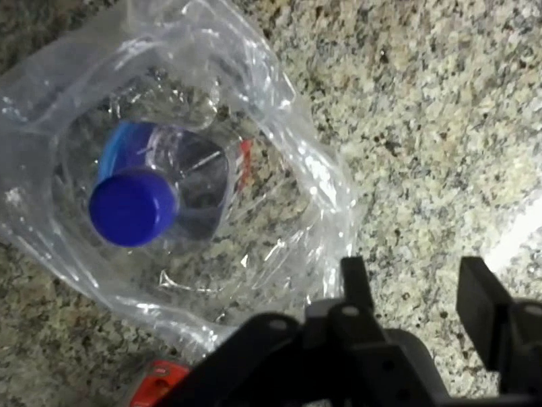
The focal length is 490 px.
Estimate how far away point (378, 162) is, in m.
0.38
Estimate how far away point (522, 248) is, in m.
0.40
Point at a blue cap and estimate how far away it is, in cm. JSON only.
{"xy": [133, 201], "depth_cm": 19.7}
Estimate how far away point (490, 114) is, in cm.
36.9
